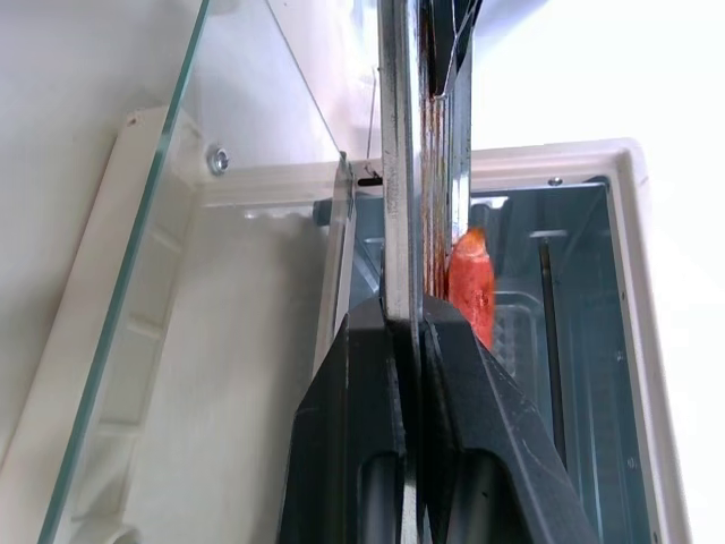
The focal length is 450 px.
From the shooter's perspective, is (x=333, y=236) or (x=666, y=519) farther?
(x=333, y=236)

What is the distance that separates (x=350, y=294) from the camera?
0.267m

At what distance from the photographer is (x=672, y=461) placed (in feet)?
0.609

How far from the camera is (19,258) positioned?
0.129m

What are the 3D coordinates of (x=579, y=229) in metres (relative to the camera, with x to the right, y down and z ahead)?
(0.143, -0.027, 0.285)

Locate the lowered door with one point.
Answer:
(171, 339)

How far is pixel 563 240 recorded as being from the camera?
295mm

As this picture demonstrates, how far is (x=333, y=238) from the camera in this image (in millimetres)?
267

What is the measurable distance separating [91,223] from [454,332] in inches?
5.22

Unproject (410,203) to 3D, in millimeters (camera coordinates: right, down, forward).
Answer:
(8, -11, 70)

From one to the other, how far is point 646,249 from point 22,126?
0.857 feet

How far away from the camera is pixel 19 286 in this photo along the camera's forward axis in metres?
0.128

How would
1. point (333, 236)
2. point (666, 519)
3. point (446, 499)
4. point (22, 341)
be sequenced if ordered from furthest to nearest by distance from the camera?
point (333, 236) → point (666, 519) → point (22, 341) → point (446, 499)

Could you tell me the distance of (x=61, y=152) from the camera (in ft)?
0.469

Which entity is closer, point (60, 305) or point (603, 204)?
point (60, 305)

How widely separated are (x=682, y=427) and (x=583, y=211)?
0.126 m

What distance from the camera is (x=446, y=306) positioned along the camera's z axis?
7.7cm
